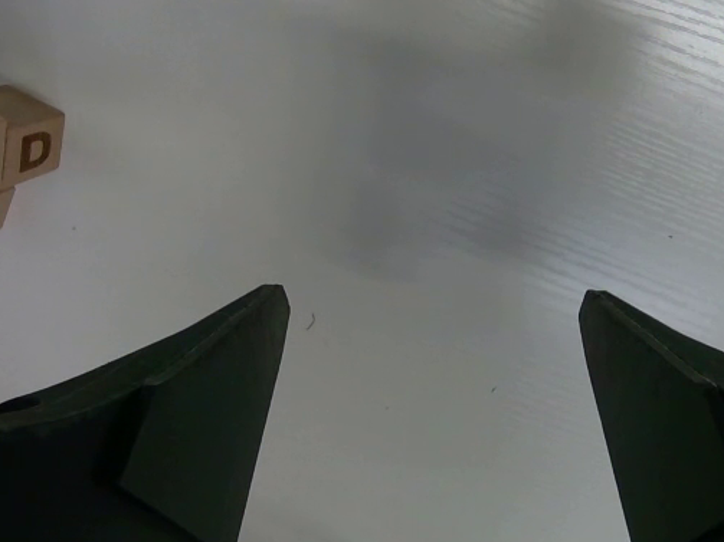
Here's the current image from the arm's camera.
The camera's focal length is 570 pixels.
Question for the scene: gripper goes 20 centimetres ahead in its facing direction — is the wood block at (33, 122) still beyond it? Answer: Nope
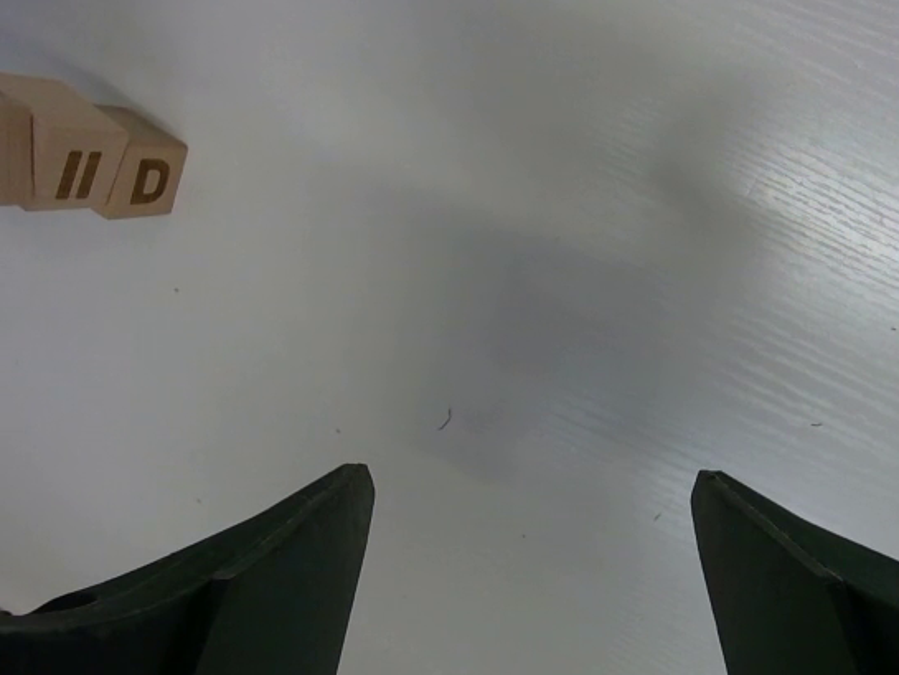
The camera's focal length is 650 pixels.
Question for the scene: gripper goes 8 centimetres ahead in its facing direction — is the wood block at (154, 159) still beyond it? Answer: Yep
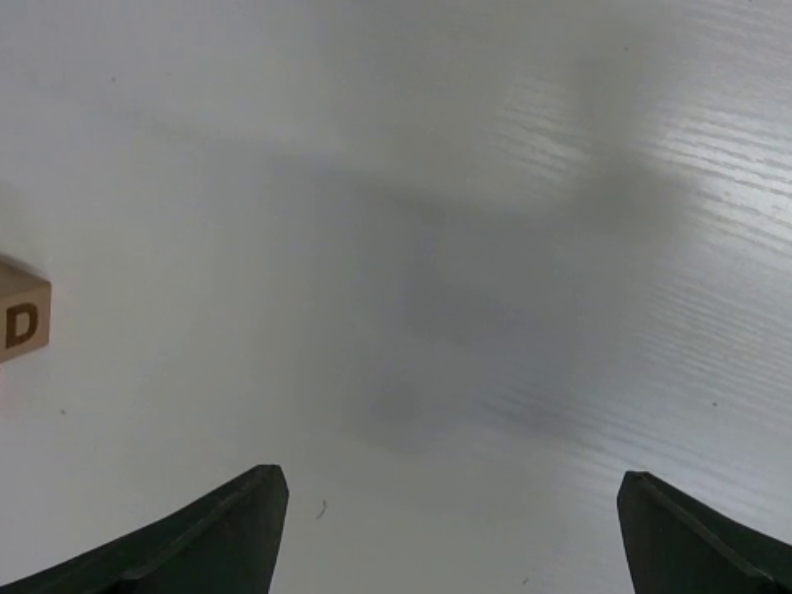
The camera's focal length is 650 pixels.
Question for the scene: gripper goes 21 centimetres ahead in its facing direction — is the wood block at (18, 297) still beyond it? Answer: Nope
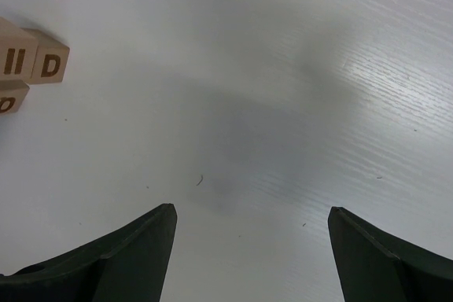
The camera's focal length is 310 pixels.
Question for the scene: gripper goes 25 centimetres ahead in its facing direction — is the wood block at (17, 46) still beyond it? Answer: Nope
